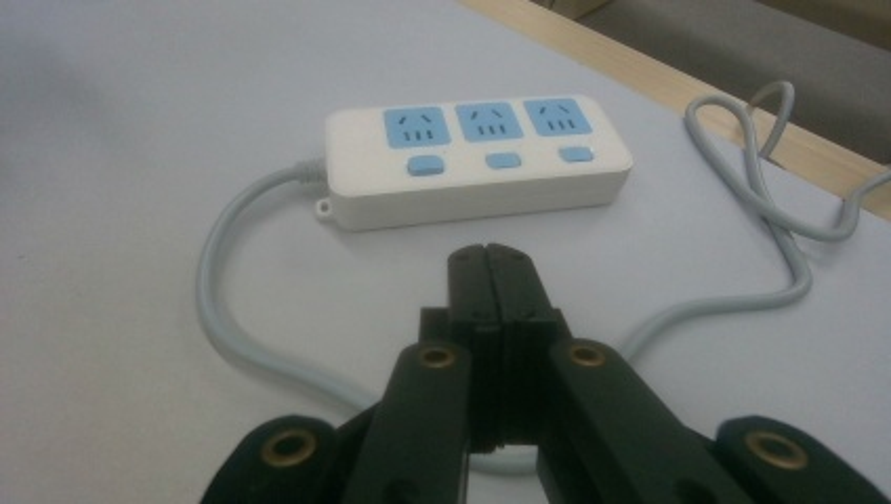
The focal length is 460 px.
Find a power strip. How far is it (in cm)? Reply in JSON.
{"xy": [473, 160], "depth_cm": 24.3}
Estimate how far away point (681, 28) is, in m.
1.70
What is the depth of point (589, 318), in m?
0.22
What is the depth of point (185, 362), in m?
0.20
